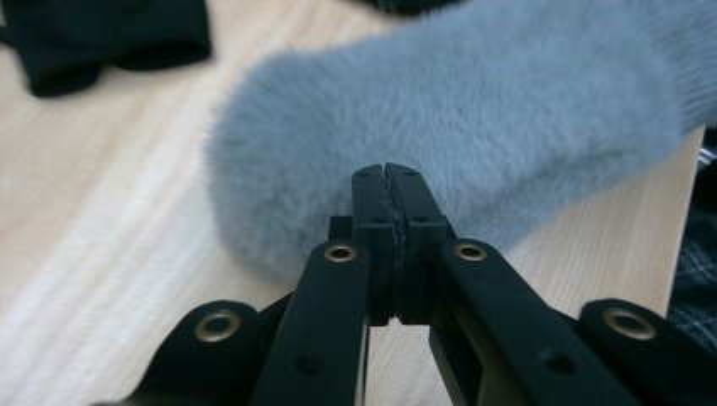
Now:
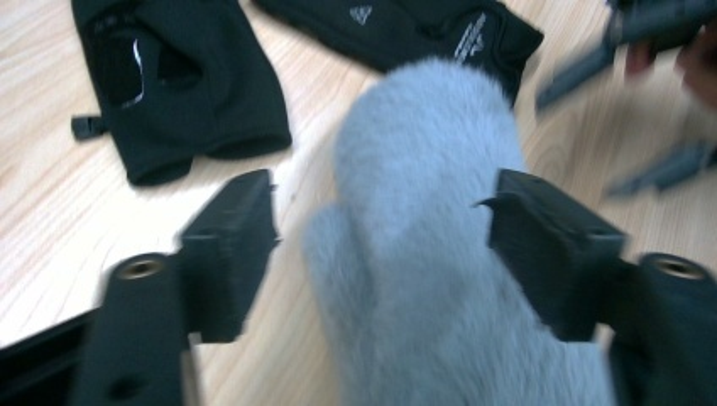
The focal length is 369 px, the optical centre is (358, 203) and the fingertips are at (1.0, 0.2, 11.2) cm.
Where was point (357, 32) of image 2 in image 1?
out of view
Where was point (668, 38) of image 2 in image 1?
out of view
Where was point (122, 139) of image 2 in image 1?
[19, 45]
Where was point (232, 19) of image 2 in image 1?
out of view
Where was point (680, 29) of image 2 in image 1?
out of view
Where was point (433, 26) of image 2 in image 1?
out of view
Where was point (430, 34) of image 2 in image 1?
out of view
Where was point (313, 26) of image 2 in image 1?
out of view
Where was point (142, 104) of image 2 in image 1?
[47, 10]
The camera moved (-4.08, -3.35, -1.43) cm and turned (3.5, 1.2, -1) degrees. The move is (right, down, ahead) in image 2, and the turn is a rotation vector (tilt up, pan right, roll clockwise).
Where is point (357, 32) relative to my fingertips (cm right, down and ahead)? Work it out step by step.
Match in image 1: out of view, so can't triangulate
Depth by eye: about 24.0 cm
Right of the camera = (x - centre x) * depth / focal length = (357 - 358) * 24.0 / 369 = -0.1 cm
Down from the camera = (y - centre y) * depth / focal length = (32 - 203) * 24.0 / 369 = -11.1 cm
Offset = (right, down, depth) - fingertips = (-0.1, -11.1, 24.0) - (1.0, 0.2, 11.2) = (-1.1, -11.3, 12.8) cm
Would the fingertips close on that exact spot? no
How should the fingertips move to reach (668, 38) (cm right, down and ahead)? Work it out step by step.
Match in image 1: out of view, so can't triangulate
Depth by eye: about 17.5 cm
Right of the camera: about 14.9 cm
Down from the camera: about -7.9 cm
Offset = (right, down, depth) - fingertips = (14.9, -7.9, 17.5) - (1.0, 0.2, 11.2) = (13.9, -8.1, 6.3) cm
Would the fingertips close on that exact spot? no
